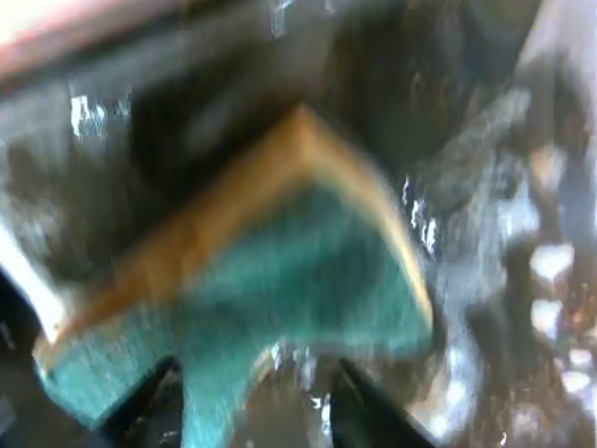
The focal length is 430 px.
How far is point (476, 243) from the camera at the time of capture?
0.13 metres

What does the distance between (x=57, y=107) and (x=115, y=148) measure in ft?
0.06

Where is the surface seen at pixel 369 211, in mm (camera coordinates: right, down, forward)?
(17, -3, 108)

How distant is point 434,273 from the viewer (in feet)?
0.43

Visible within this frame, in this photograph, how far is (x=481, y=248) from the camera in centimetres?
13.0

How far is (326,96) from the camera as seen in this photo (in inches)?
4.25

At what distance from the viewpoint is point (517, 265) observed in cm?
13.4

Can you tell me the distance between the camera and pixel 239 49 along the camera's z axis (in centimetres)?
9.9

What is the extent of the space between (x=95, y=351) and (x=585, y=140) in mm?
141

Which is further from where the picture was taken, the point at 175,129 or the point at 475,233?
the point at 475,233

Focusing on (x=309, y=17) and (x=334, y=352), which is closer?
(x=309, y=17)

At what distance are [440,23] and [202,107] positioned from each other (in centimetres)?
6.1

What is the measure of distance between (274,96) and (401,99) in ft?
0.11

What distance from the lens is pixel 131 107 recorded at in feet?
0.34

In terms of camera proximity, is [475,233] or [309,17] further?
[475,233]

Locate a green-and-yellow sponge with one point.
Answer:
[258,278]

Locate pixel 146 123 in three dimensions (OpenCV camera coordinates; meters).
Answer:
(-0.038, -0.026, 0.105)

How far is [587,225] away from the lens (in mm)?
131
